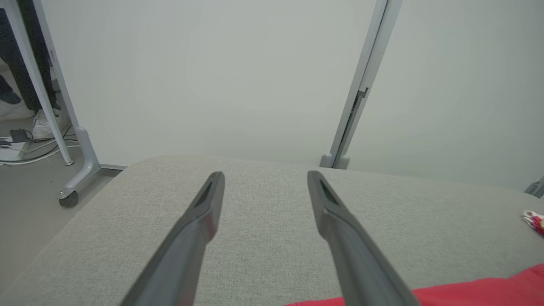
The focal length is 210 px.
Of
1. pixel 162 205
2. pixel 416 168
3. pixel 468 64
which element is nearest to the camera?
pixel 162 205

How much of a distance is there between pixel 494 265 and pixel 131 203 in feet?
1.84

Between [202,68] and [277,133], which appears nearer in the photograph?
[202,68]

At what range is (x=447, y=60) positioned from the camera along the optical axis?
641mm

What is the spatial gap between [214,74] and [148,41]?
0.21m

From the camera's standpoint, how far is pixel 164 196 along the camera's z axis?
34.6 cm

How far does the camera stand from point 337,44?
62.2 centimetres

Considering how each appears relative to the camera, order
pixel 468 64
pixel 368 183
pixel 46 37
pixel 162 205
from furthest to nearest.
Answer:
pixel 468 64 → pixel 46 37 → pixel 368 183 → pixel 162 205

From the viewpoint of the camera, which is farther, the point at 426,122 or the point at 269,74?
the point at 426,122

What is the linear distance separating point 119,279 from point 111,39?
0.69m

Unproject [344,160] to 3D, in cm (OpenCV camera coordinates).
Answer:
(28.2, -0.7, 81.5)

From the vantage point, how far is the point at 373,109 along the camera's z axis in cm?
72.2

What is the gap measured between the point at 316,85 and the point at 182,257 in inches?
27.58

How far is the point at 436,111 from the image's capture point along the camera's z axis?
725mm

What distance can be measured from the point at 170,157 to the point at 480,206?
2.242ft

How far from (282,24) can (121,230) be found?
2.063 feet

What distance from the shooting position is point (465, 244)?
1.037 ft

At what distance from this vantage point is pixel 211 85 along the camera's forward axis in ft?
2.22

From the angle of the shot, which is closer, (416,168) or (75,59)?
(75,59)

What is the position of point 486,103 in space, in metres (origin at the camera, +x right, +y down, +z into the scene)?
(0.767, -0.209, 0.709)

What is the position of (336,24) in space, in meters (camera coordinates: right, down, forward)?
(0.186, -0.399, 0.597)

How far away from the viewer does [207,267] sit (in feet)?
0.81

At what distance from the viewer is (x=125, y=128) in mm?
754
